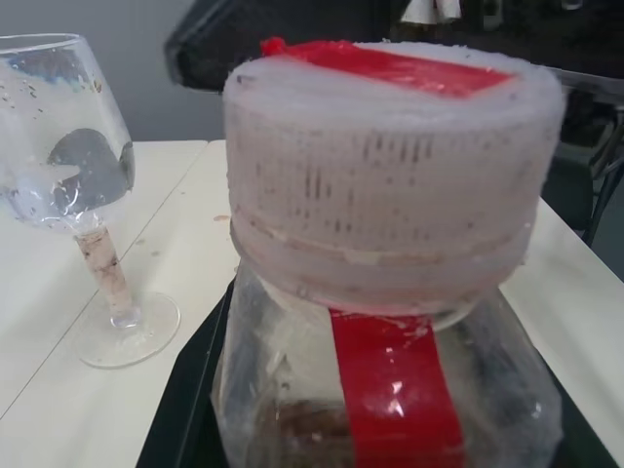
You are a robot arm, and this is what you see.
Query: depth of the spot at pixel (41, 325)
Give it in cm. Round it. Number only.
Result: 28
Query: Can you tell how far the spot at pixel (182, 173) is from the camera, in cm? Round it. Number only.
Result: 50
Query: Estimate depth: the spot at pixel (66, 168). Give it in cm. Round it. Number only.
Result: 19
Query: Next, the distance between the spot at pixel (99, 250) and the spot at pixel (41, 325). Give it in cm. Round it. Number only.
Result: 11
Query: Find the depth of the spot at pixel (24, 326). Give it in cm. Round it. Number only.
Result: 28
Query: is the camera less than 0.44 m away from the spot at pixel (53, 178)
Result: Yes.
